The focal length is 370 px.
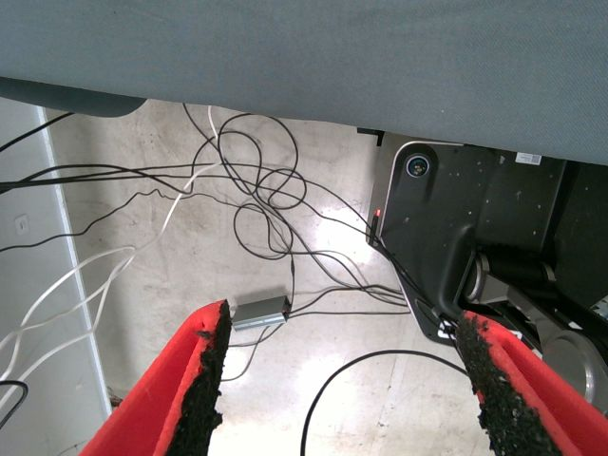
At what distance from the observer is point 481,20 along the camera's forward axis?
0.624 ft

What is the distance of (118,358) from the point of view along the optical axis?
1.745 metres

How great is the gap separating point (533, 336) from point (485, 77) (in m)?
0.623

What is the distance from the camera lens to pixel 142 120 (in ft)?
3.900

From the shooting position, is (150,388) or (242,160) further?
(242,160)

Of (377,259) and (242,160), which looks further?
(377,259)

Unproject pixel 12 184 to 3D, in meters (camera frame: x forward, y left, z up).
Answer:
(0.518, 0.420, 0.068)

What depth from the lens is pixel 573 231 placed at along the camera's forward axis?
2.820 feet

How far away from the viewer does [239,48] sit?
207 mm

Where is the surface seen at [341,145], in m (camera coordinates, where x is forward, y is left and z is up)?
(1.155, -0.097, 0.270)

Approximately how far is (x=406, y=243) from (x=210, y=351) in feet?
2.915

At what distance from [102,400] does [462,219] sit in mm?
1306

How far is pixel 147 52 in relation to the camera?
0.212 m

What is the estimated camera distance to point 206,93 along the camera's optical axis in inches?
8.72

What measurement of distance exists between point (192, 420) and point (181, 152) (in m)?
1.260

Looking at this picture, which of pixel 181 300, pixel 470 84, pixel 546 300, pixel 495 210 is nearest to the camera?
pixel 470 84

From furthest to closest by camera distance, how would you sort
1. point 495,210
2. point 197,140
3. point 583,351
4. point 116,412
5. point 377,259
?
1. point 377,259
2. point 197,140
3. point 495,210
4. point 583,351
5. point 116,412

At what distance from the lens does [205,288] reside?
1.481 meters

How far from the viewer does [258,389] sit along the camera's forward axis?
68.60 inches

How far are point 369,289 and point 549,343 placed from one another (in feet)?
2.753

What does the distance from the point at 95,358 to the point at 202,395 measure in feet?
4.458

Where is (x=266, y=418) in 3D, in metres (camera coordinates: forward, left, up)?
(1.840, 0.219, -0.927)

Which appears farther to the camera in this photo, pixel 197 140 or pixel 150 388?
pixel 197 140
